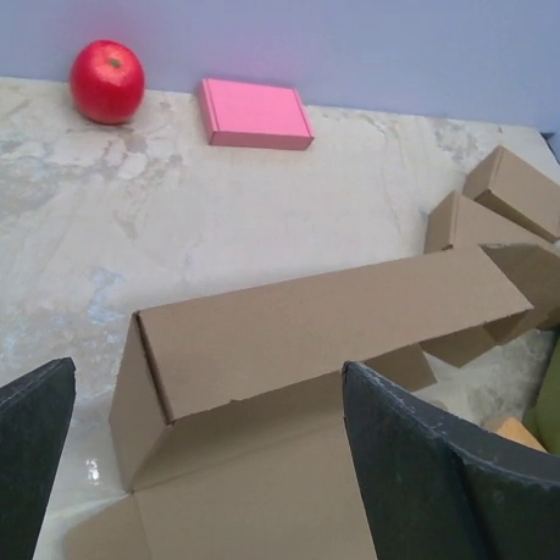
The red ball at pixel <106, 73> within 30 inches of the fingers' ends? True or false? True
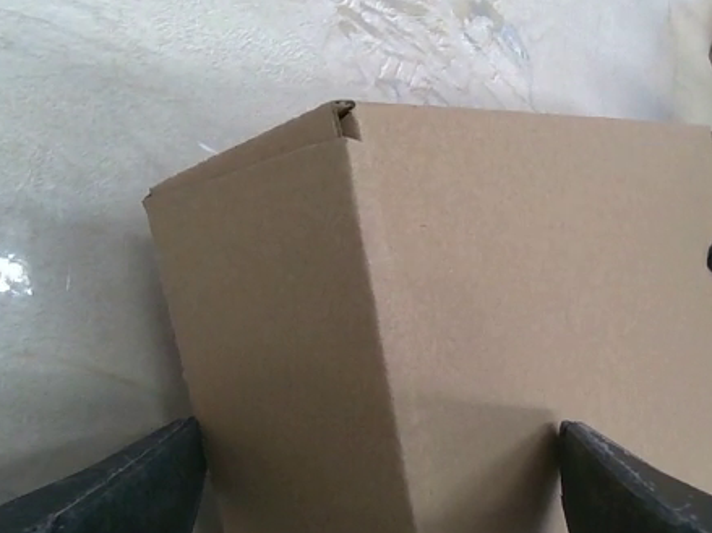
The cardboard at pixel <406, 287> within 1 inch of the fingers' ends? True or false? False
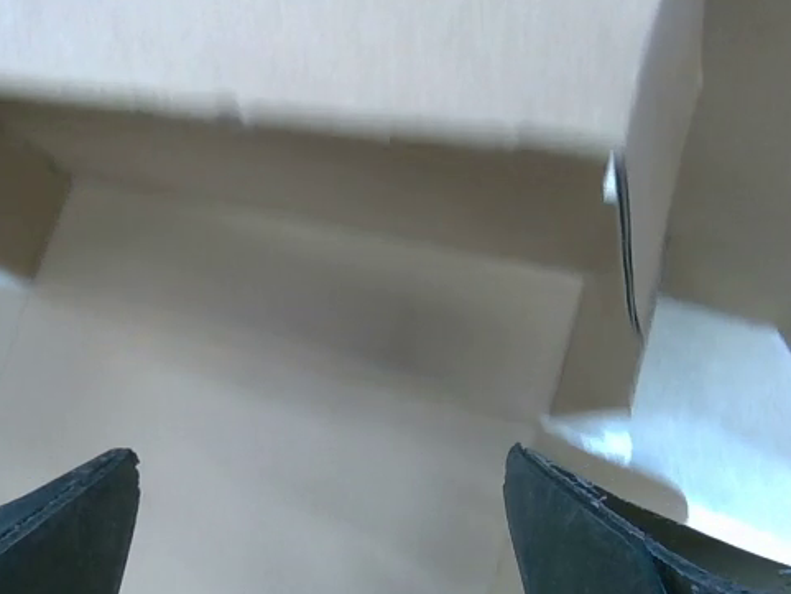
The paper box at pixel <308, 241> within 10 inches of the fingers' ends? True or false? True
